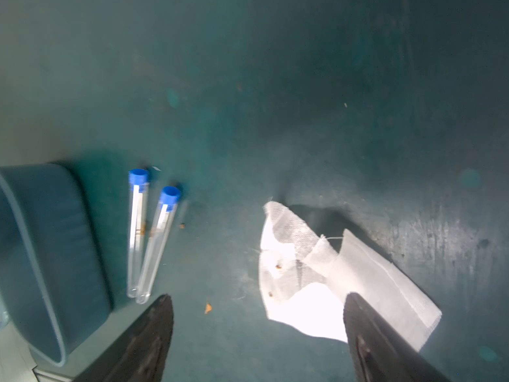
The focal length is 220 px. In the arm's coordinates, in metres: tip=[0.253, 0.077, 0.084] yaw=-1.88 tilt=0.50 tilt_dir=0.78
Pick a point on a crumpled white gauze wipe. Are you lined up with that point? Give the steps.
Crumpled white gauze wipe: pixel (323, 274)
Going straight down, the gripper lands at: (300, 233)
Gap right in the picture ≈ 0.019 m
Gap up in the picture ≈ -0.022 m
Picture right, in the arm's axes = (cos(yaw), sin(yaw)) = (cos(-1.88), sin(-1.88)) = (-0.304, -0.953)
Picture up, in the arm's axes = (-sin(yaw), cos(yaw)) = (0.953, -0.304)
Move = gap right * picture right + gap up * picture up = 0.019 * (-0.304, -0.953) + (-0.022) * (0.953, -0.304) = (-0.027, -0.011) m
Target = tip + move = (0.253, 0.077) + (-0.027, -0.011) = (0.226, 0.066) m
Distance to move = sqrt((-0.027)^2 + (-0.011)^2) = 0.029 m
Lined up (within 0.02 m)? 0.029 >= 0.02, so no
